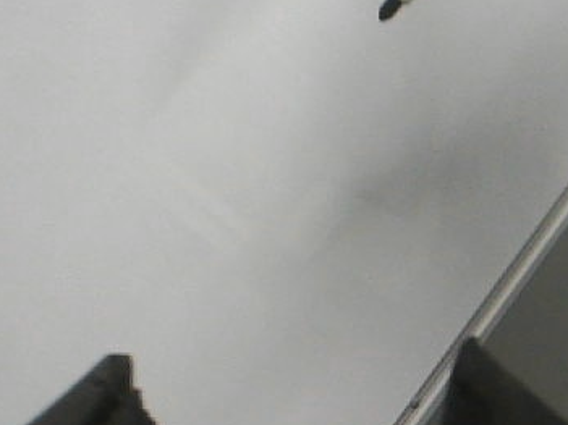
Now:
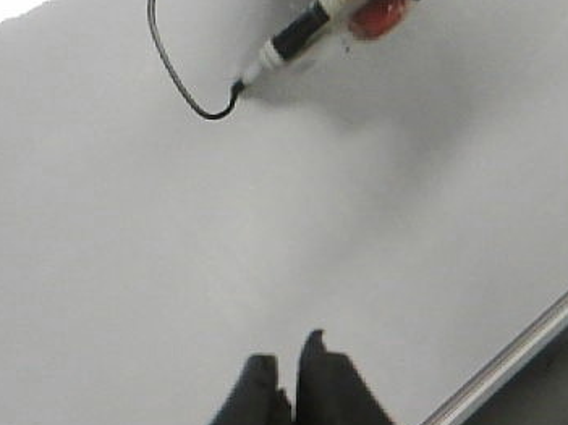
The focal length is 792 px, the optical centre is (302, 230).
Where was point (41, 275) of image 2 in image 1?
[5, 333]
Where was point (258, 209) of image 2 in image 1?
[223, 199]
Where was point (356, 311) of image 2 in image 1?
[349, 274]
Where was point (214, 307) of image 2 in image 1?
[199, 313]
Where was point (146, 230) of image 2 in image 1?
[107, 255]
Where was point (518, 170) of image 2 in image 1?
[495, 82]
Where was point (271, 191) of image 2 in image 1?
[233, 176]
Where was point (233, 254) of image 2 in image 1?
[207, 253]
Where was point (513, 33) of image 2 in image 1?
out of view
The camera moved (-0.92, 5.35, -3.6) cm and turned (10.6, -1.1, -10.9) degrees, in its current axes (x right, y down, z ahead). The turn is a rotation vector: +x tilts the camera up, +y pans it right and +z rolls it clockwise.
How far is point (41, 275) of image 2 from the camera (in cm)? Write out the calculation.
Match in image 1: (5, 333)
Lens distortion: small
Without the rotation = (5, 333) rotated by (-10.6, 1.1, 10.9) degrees = (-17, 426)
Disparity in y = 426 - 275 = 151 px
Pixels from centre = 426 - 230 = 196 px
Depth = (focal length * move down - pixels from centre * move ahead) / disparity = (792 * 5.35 - 196 * (-3.6)) / 151 = (4237.2 - (-705.6)) / 151 = 4942.8 / 151 = 32.7 cm
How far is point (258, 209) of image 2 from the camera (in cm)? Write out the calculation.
Match in image 1: (223, 199)
Lens distortion: small
Without the rotation = (223, 199) rotated by (-10.6, 1.1, 10.9) degrees = (231, 332)
Disparity in y = 332 - 209 = 123 px
Pixels from centre = 332 - 230 = 102 px
Depth = (focal length * move down - pixels from centre * move ahead) / disparity = (792 * 5.35 - 102 * (-3.6)) / 123 = (4237.2 - (-367.2)) / 123 = 4604.4 / 123 = 37.4 cm
